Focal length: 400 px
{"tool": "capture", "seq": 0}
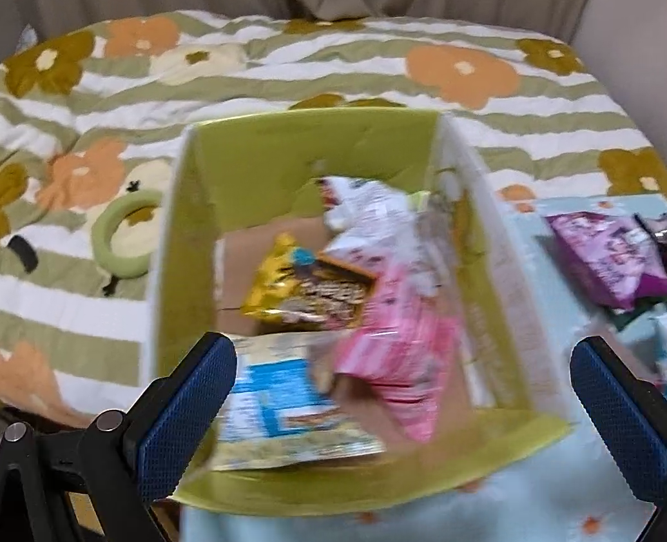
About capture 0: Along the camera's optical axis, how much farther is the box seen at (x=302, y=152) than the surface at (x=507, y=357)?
~3.6 inches
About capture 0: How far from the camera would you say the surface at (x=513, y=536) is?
~9.8 inches
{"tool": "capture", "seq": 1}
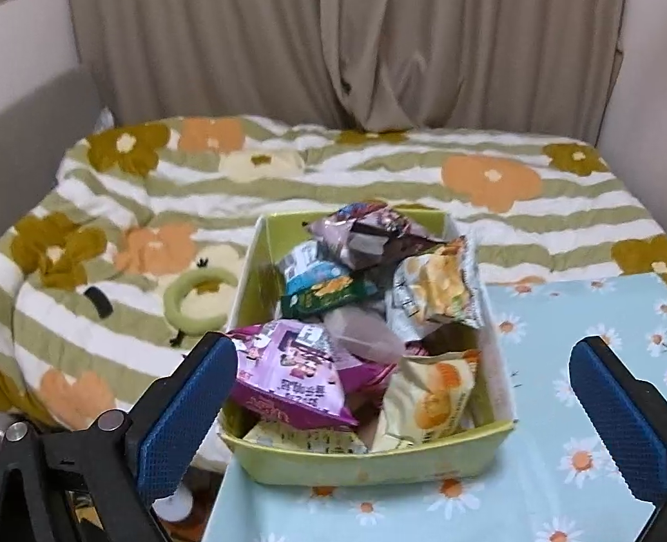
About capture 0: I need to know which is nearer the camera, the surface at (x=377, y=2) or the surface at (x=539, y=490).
the surface at (x=539, y=490)
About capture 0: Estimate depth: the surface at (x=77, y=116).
~31.1 inches
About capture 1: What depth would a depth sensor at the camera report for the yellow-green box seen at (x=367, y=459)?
~11.6 inches
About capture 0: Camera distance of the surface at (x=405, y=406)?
~11.8 inches
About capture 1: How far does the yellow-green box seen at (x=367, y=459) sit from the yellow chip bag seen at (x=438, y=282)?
~7.4 inches
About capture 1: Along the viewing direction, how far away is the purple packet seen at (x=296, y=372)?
~12.0 inches
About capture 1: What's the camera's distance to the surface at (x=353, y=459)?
~11.6 inches
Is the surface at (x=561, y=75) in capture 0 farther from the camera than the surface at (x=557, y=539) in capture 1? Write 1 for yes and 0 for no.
1
